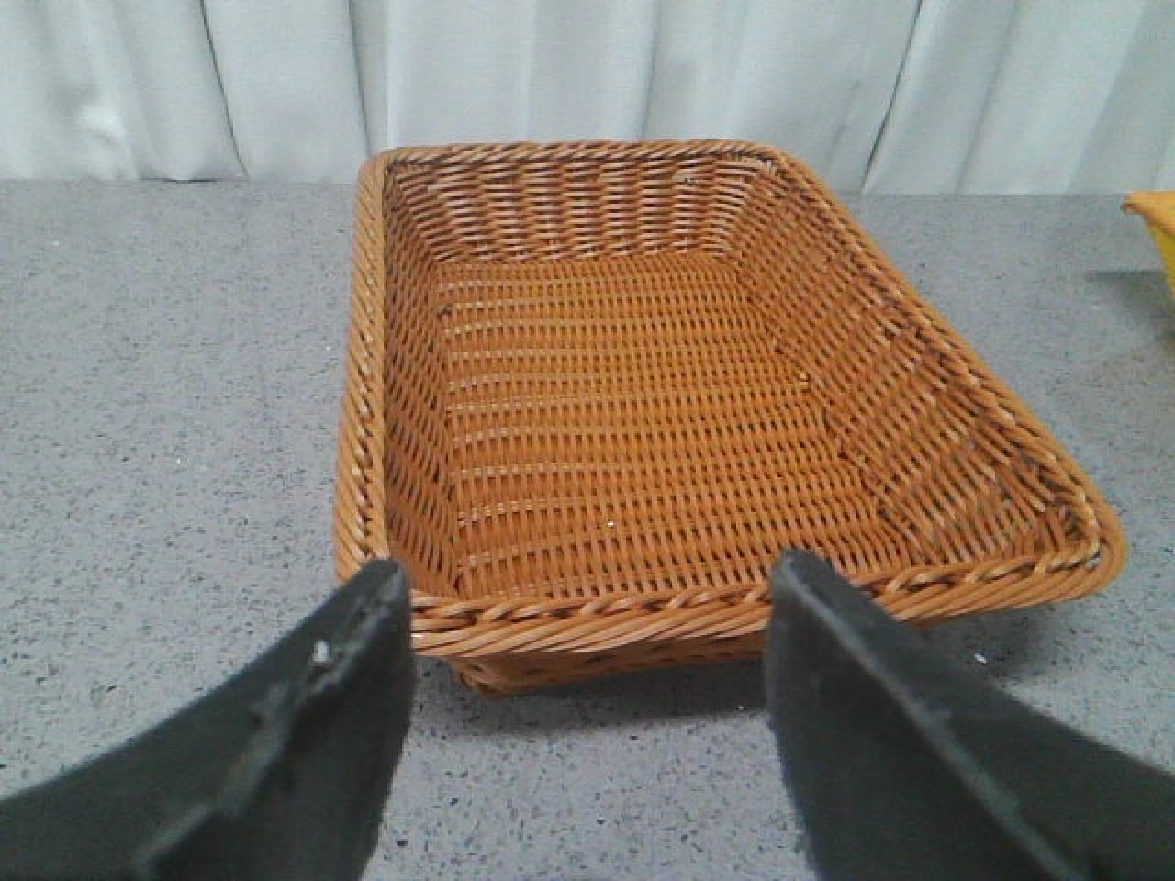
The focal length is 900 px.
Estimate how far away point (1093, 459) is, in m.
0.426
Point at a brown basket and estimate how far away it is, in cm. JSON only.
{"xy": [643, 371], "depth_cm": 43.2}
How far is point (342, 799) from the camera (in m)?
0.085
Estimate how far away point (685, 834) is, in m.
0.268
